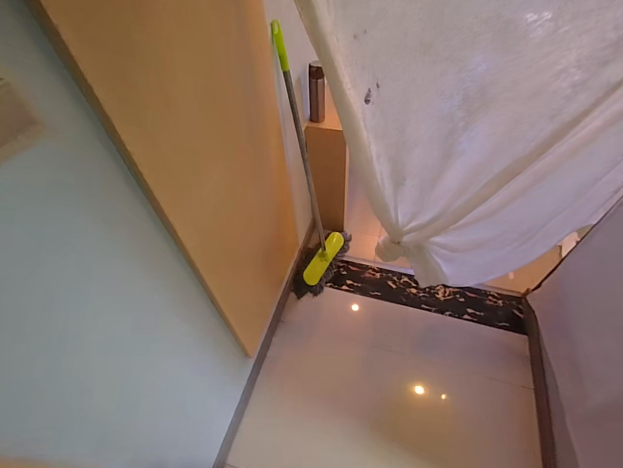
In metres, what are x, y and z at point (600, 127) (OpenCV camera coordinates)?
(0.802, -0.294, 0.885)

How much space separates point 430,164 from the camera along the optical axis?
1049 millimetres

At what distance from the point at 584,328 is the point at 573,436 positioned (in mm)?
393

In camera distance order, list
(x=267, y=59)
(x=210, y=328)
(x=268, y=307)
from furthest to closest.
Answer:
(x=268, y=307)
(x=210, y=328)
(x=267, y=59)

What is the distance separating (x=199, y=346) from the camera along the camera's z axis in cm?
103.2

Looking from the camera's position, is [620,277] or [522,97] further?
[620,277]

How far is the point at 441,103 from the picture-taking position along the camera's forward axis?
91.7 cm

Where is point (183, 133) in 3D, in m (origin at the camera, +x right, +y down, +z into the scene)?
(-0.292, -0.229, 0.731)

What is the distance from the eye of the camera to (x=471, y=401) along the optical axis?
4.685 feet

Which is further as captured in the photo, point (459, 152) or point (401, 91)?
point (459, 152)

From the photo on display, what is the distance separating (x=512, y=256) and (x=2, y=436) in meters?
1.54

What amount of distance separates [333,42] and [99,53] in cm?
55.4

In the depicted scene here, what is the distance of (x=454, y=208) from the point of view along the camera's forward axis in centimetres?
115.0

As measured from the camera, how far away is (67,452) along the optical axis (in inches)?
27.00

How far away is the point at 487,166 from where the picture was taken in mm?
1020

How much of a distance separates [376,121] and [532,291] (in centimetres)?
121.8

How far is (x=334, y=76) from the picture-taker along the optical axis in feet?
2.91

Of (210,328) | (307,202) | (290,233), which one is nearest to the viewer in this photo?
(210,328)

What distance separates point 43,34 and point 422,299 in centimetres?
160.7

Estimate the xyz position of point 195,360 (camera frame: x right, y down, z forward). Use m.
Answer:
(-0.370, 0.405, 1.022)

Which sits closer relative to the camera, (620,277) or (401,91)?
(401,91)

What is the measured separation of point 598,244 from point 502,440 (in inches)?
33.52

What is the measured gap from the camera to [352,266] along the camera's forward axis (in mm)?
1752
